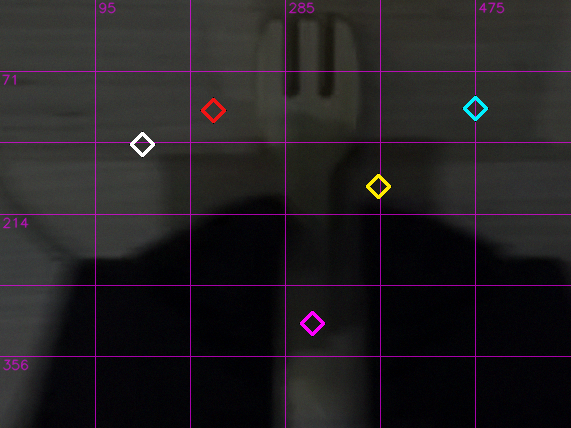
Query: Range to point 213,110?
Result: 197 millimeters
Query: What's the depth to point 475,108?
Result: 194 millimeters
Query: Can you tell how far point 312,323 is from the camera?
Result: 223 millimeters
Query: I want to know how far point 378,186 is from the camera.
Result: 205 millimeters
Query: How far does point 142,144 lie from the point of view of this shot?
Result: 202 millimeters
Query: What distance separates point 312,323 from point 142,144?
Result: 71 millimeters
